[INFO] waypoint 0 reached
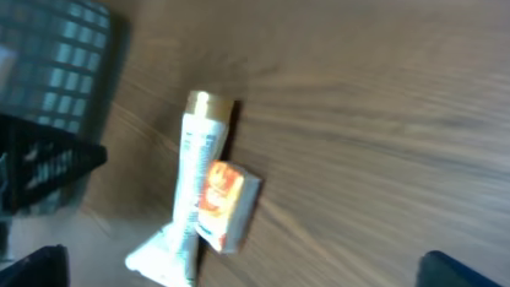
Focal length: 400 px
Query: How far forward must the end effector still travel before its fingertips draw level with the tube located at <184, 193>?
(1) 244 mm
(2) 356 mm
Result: (1)
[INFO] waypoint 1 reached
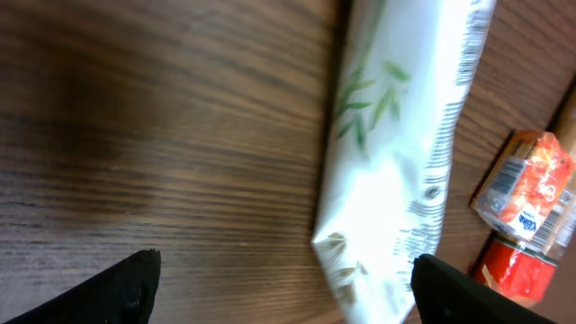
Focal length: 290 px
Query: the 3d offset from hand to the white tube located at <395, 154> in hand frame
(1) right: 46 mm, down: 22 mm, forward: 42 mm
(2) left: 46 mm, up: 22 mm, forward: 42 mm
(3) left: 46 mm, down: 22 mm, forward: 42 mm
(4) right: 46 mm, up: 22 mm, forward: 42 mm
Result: (4)
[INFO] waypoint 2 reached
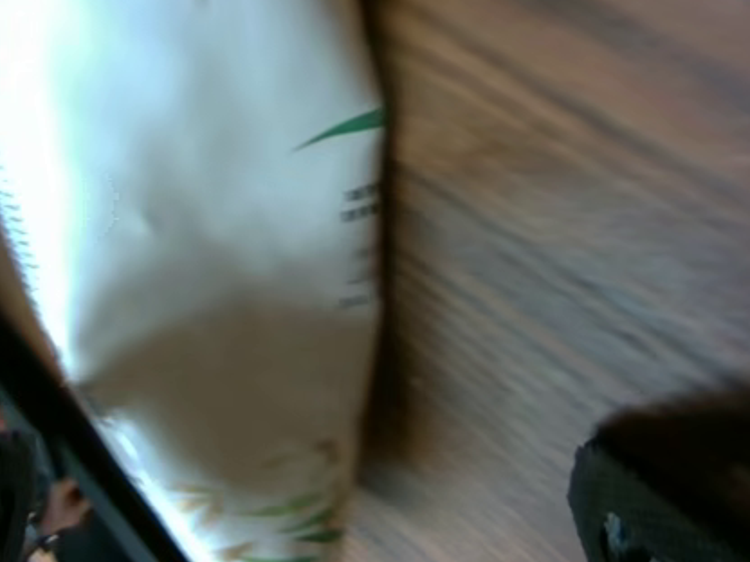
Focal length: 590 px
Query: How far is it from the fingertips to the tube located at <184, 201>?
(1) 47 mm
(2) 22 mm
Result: (1)
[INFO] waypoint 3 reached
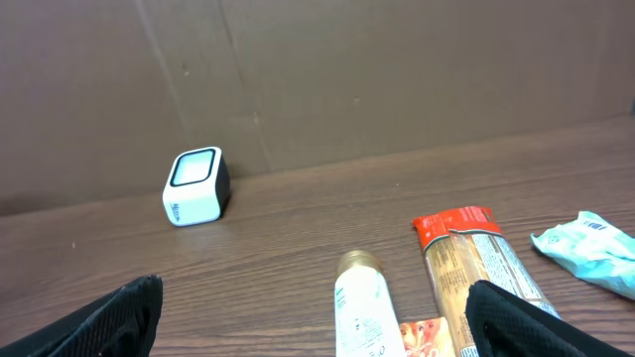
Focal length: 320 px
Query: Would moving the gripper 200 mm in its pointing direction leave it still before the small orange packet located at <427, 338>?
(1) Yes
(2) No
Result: (2)
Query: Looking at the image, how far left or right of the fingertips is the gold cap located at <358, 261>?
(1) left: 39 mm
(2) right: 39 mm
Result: (2)
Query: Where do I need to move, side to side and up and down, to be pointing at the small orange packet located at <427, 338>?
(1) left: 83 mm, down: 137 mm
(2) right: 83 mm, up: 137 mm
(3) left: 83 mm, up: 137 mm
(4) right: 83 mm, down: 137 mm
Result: (4)
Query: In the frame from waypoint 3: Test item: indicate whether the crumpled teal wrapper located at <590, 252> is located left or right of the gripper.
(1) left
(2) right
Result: (2)
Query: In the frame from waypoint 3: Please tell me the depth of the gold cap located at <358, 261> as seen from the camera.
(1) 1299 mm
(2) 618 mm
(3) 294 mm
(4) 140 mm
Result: (3)
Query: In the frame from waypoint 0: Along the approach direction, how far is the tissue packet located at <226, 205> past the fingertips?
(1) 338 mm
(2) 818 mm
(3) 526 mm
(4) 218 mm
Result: (4)
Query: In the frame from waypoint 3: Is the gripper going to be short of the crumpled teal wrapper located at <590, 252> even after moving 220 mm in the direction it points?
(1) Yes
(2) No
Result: (2)
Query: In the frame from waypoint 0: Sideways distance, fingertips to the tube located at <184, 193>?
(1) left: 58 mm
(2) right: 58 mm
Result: (1)
